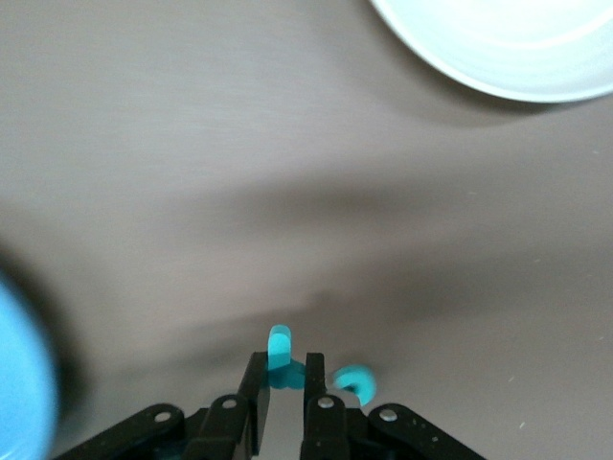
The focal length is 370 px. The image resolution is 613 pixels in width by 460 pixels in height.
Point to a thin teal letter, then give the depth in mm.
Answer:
(279, 339), 164 mm

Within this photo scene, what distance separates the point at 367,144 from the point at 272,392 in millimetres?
157

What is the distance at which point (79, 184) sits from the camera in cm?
19.5

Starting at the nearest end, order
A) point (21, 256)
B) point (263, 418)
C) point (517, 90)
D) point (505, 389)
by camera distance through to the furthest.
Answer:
1. point (263, 418)
2. point (517, 90)
3. point (21, 256)
4. point (505, 389)

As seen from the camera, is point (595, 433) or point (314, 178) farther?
point (595, 433)

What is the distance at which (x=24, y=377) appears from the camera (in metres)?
0.203

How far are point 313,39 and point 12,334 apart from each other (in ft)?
0.725

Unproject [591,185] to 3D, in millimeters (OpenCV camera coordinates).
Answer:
(159, -27, 207)

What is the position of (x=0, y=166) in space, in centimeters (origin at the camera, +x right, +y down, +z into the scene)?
(-16.1, -3.5, 19.1)

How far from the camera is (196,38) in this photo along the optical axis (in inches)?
7.19

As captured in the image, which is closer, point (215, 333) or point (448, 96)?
point (448, 96)

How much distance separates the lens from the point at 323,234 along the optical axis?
0.207 m

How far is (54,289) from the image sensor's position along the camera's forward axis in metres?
0.206

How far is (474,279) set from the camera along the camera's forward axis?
21.7cm

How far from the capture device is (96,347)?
0.214 metres

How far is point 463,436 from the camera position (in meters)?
0.239

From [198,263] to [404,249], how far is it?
116mm

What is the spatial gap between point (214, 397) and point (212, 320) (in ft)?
0.166
